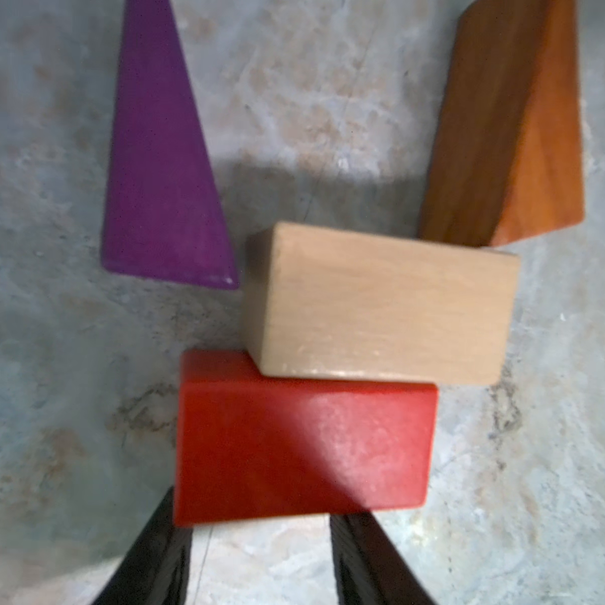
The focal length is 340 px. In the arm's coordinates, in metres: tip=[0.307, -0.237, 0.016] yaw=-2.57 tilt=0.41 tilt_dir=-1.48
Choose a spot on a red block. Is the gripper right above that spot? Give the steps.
Red block: at (306, 444)
Going straight down, the gripper lands at: (253, 482)
Gap right in the image ≈ 0.007 m
Gap up in the image ≈ 0.025 m
Image right, in the arm's axes = (cos(yaw), sin(yaw)) = (cos(-2.57), sin(-2.57)) = (-0.841, -0.541)
Image up, in the arm's axes = (-sin(yaw), cos(yaw)) = (0.541, -0.841)
Move = gap right · image right + gap up · image up = 0.007 · (-0.841, -0.541) + 0.025 · (0.541, -0.841) = (0.008, -0.025) m
New position = tip + move = (0.307, -0.237) + (0.008, -0.025) = (0.315, -0.262) m
Distance to move = √(0.008² + (-0.025)²) = 0.026 m
Lined up (within 0.02 m)? 0.026 ≥ 0.02, so no
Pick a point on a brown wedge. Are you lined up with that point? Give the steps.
Brown wedge: at (513, 131)
Going straight down, the gripper lands at: (253, 482)
Gap right in the image ≈ 0.055 m
Gap up in the image ≈ 0.089 m
Image right, in the arm's axes = (cos(yaw), sin(yaw)) = (cos(-2.57), sin(-2.57)) = (-0.841, -0.541)
Image up, in the arm's axes = (-sin(yaw), cos(yaw)) = (0.541, -0.841)
Move = gap right · image right + gap up · image up = 0.055 · (-0.841, -0.541) + 0.089 · (0.541, -0.841) = (0.002, -0.105) m
New position = tip + move = (0.307, -0.237) + (0.002, -0.105) = (0.309, -0.342) m
Distance to move = √(0.002² + (-0.105)²) = 0.105 m
Lined up (within 0.02 m)? 0.105 ≥ 0.02, so no
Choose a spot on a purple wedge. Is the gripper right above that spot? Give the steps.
Purple wedge: at (158, 184)
Going straight down, the gripper lands at: (253, 482)
Gap right in the image ≈ -0.022 m
Gap up in the image ≈ 0.075 m
Image right, in the arm's axes = (cos(yaw), sin(yaw)) = (cos(-2.57), sin(-2.57)) = (-0.841, -0.541)
Image up, in the arm's axes = (-sin(yaw), cos(yaw)) = (0.541, -0.841)
Move = gap right · image right + gap up · image up = -0.022 · (-0.841, -0.541) + 0.075 · (0.541, -0.841) = (0.059, -0.051) m
New position = tip + move = (0.307, -0.237) + (0.059, -0.051) = (0.366, -0.288) m
Distance to move = √(0.059² + (-0.051)²) = 0.078 m
Lined up (within 0.02 m)? 0.078 ≥ 0.02, so no
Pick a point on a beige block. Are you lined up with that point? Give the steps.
Beige block: at (378, 310)
Going straight down, the gripper lands at: (253, 482)
Gap right in the image ≈ 0.023 m
Gap up in the image ≈ 0.052 m
Image right, in the arm's axes = (cos(yaw), sin(yaw)) = (cos(-2.57), sin(-2.57)) = (-0.841, -0.541)
Image up, in the arm's axes = (-sin(yaw), cos(yaw)) = (0.541, -0.841)
Move = gap right · image right + gap up · image up = 0.023 · (-0.841, -0.541) + 0.052 · (0.541, -0.841) = (0.009, -0.056) m
New position = tip + move = (0.307, -0.237) + (0.009, -0.056) = (0.316, -0.293) m
Distance to move = √(0.009² + (-0.056)²) = 0.057 m
Lined up (within 0.02 m)? 0.057 ≥ 0.02, so no
